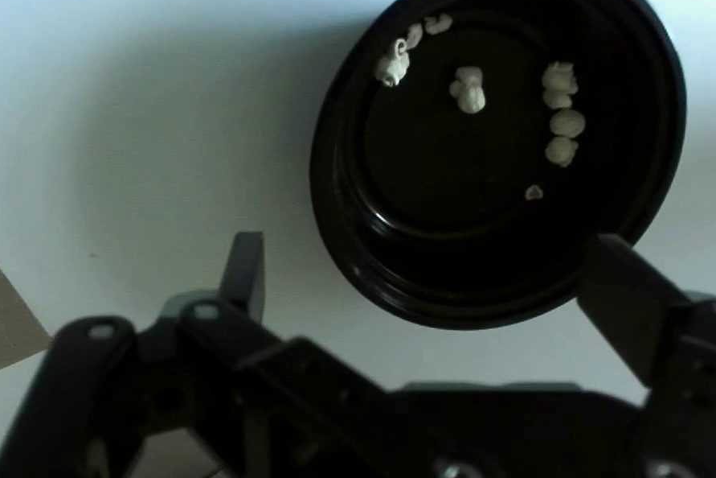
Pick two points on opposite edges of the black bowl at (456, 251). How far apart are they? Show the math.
True size ≈ 17.6 cm
Edge pixels: (343, 272), (647, 5)
Apparent size = √((647 − 343)² + (272 − 5)²) = 405 px
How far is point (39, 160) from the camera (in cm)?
29.0
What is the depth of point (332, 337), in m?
0.36
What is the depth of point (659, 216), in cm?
36.2
